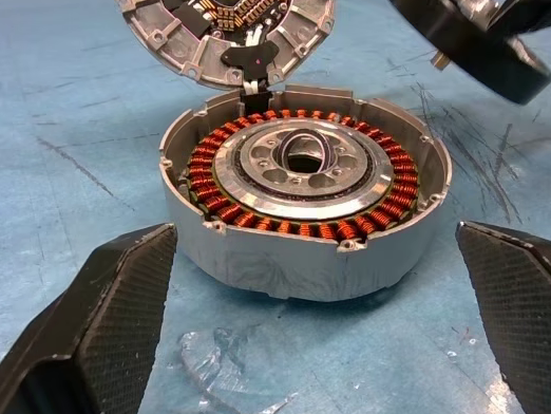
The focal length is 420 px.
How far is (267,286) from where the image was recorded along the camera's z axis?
124mm

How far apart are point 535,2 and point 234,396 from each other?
6.42 inches

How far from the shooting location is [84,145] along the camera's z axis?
0.20 m

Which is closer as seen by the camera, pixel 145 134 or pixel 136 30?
pixel 136 30

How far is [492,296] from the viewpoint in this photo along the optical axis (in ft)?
0.28

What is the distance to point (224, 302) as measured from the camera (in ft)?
0.44

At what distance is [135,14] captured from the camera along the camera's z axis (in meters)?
0.16

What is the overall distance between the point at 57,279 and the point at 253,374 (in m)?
0.07

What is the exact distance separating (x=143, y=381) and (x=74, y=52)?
0.901 ft

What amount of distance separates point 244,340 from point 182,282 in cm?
3.1

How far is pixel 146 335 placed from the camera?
85mm

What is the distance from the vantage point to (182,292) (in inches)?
5.42

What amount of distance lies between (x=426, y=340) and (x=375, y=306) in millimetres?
19

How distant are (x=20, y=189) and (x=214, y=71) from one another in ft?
0.31

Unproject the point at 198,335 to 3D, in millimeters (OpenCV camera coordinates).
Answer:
(-23, 39, 126)

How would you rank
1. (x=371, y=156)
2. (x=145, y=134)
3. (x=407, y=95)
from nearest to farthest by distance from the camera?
1. (x=371, y=156)
2. (x=145, y=134)
3. (x=407, y=95)

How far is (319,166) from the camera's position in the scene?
0.15 metres

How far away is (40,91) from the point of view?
24.3 cm

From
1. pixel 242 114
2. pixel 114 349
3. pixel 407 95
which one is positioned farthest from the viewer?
pixel 407 95

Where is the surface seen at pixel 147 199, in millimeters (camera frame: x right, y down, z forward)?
(-53, -3, 174)

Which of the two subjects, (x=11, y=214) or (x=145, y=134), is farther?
(x=145, y=134)

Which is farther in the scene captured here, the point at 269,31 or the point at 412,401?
the point at 269,31

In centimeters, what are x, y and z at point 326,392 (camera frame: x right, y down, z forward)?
(1.4, 5.1, 11.3)
